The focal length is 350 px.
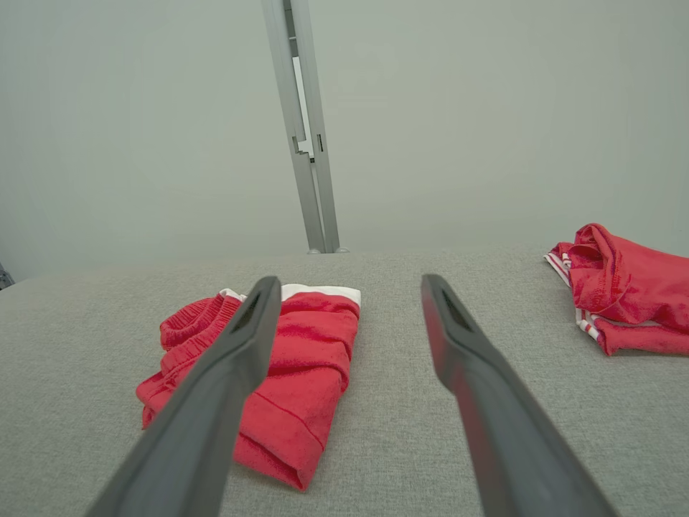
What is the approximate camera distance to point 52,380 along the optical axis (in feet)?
1.093

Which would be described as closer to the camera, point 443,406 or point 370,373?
point 443,406

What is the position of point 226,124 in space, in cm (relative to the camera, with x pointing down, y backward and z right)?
(-28.6, -74.7, -25.2)

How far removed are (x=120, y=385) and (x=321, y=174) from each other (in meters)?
0.569

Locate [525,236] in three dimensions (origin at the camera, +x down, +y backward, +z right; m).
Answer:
(-0.047, -0.775, 0.394)

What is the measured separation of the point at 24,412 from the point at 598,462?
1.481 ft

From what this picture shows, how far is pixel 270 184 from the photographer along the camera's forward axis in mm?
798

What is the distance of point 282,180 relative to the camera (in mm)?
790

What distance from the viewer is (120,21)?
2.221 ft

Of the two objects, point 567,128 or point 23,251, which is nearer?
point 567,128

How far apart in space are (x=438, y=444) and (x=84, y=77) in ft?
3.131

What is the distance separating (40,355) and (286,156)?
0.551 meters

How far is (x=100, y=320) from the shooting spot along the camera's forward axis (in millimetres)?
418

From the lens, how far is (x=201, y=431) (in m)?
0.064

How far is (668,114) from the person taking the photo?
2.100 ft

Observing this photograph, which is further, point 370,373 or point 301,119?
point 301,119

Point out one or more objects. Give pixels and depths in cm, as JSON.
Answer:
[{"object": "garment", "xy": [309, 359], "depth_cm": 26.5}]

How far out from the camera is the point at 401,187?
2.499ft
